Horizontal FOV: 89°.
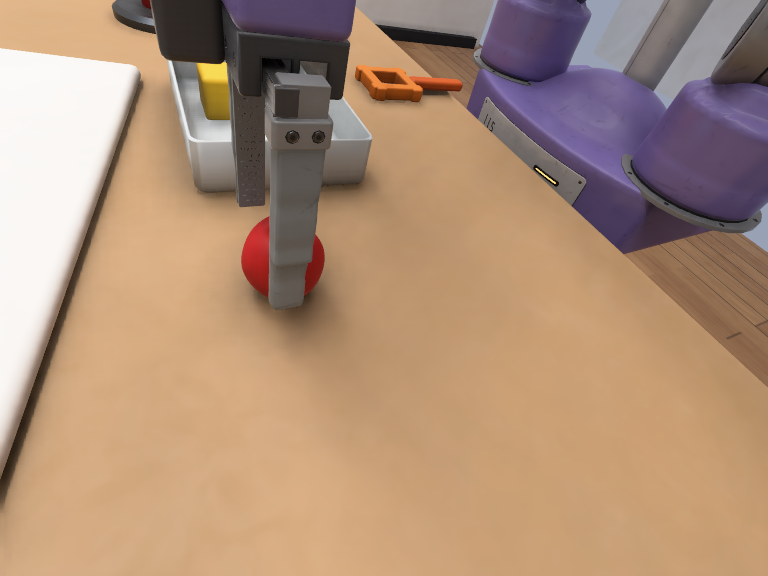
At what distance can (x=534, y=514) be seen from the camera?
22.0 cm

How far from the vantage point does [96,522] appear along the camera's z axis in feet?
0.578

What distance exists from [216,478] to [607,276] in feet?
1.236

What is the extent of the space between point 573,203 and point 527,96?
0.647 feet

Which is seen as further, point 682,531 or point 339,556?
point 682,531

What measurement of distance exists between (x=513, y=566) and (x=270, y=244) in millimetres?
203

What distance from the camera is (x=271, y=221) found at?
17.1cm

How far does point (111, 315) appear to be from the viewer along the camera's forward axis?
24.5 centimetres

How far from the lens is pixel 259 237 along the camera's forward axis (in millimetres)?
245

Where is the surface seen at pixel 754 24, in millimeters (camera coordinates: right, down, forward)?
(333, -237, 353)

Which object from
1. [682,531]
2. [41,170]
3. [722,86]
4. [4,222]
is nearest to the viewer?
[682,531]

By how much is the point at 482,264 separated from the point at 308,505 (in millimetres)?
244

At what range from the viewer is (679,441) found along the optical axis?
275mm

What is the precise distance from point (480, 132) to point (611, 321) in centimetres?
33.3

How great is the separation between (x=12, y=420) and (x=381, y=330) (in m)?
0.202

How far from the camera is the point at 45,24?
0.486m

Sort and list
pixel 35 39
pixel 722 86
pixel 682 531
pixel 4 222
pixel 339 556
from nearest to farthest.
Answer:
pixel 339 556 → pixel 682 531 → pixel 4 222 → pixel 722 86 → pixel 35 39

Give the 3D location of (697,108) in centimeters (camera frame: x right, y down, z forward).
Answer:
(32.4, -18.6, 40.5)

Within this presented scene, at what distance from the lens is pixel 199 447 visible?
0.675 feet

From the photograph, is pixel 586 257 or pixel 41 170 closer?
pixel 41 170

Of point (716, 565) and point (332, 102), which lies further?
point (332, 102)

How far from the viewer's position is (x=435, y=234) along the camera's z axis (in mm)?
373

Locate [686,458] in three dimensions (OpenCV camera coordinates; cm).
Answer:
(20.6, 11.6, 26.7)
